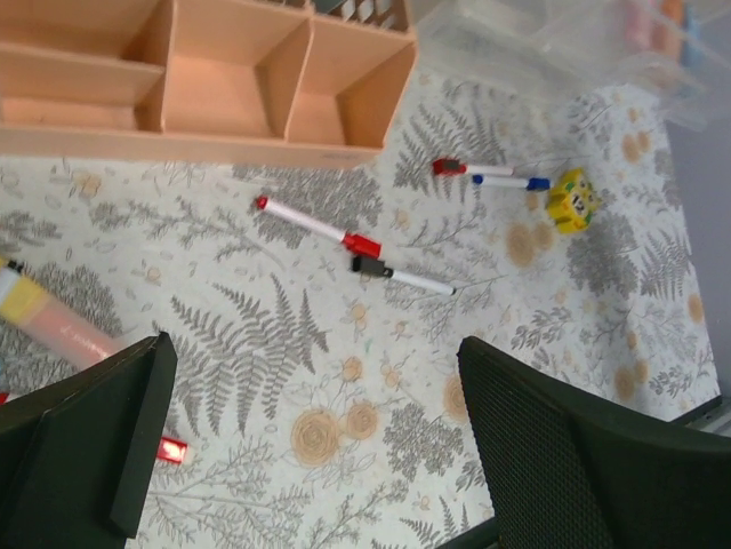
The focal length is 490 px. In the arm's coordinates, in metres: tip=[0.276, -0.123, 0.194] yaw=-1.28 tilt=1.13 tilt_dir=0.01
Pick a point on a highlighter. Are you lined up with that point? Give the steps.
Highlighter: at (34, 311)
Spot straight below the gripper: (166, 355)
Error right in the image ≈ -0.074 m
Error up in the image ≈ 0.021 m
Image right, in the arm's axes = (cos(yaw), sin(yaw)) = (cos(-1.28), sin(-1.28)) = (0.287, -0.958)
Image up, in the arm's axes = (-sin(yaw), cos(yaw)) = (0.958, 0.287)
Move = error right × image right + error up × image up = -0.074 × (0.287, -0.958) + 0.021 × (0.958, 0.287) = (-0.001, 0.077) m
Goal = tip + move = (0.276, -0.123) + (-0.001, 0.077) = (0.275, -0.046) m
Distance to move = √((-0.001)² + 0.077²) = 0.077 m
Lined up (within 0.02 m)? 0.077 ≥ 0.02, so no
